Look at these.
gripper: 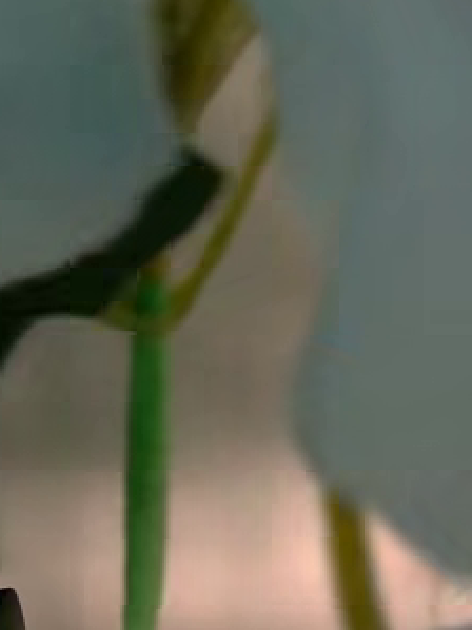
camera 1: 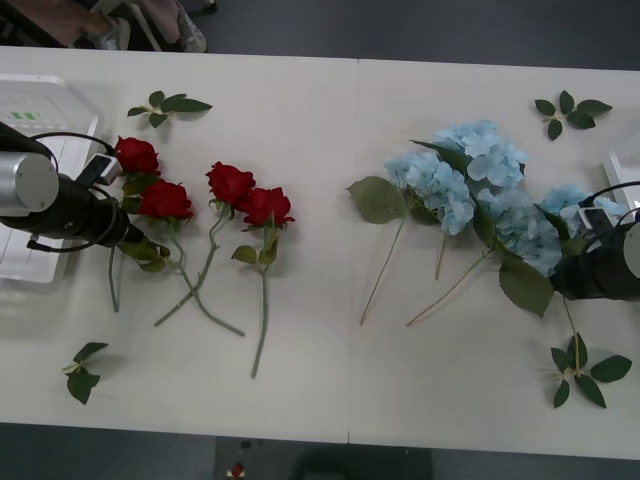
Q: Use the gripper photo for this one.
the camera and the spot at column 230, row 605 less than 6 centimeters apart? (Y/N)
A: N
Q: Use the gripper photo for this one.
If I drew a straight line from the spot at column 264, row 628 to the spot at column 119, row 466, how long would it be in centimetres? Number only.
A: 3
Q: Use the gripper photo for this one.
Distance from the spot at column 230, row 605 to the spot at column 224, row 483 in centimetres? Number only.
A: 2
